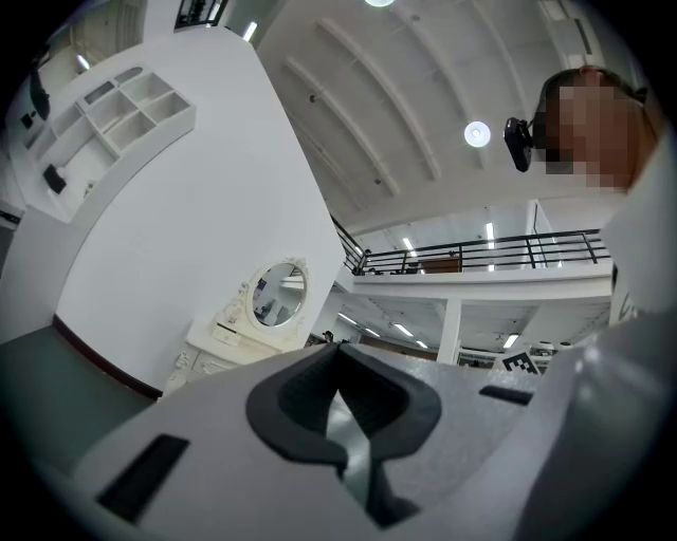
**Question:** Check which of the spot at pixel <312, 205> and the vanity at <238, 339> is farther from the camera.
a. the spot at pixel <312, 205>
b. the vanity at <238, 339>
**Answer:** a.

**Question:** Tell me whether the spot at pixel <205, 235> is closer to the camera than the spot at pixel <469, 295>.
a. Yes
b. No
**Answer:** a.

**Question:** how much further back is the spot at pixel <465, 353> compared to the spot at pixel <315, 258>
a. 32 centimeters
b. 123 centimeters
c. 242 centimeters
d. 63 centimeters
**Answer:** a.

**Question:** Looking at this photo, what's the depth of the spot at pixel <242, 271>?
a. 113 centimeters
b. 260 centimeters
c. 172 centimeters
d. 394 centimeters
**Answer:** a.

**Question:** how far away is the vanity at <238, 339> from the spot at pixel <421, 191>
a. 350 centimeters
b. 602 centimeters
**Answer:** b.

**Question:** If I'm looking through this camera, how far away is the spot at pixel <421, 191>?
a. 471 centimeters
b. 706 centimeters
**Answer:** a.

